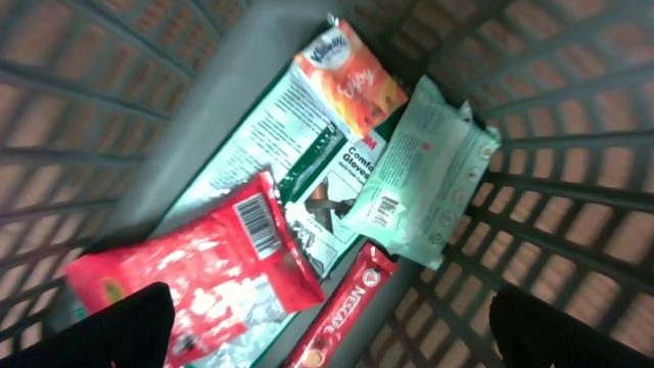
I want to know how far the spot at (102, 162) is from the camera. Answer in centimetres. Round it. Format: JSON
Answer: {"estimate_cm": 20}
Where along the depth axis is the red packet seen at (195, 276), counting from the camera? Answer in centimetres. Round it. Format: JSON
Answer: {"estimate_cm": 23}
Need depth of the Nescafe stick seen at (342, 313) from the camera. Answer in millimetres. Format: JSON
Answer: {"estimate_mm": 277}
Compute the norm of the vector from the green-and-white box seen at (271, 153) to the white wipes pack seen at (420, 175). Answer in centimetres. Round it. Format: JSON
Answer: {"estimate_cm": 12}
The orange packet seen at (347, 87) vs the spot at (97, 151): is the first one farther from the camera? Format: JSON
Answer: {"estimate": true}
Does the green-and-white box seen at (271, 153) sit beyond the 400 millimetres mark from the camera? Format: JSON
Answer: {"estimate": false}
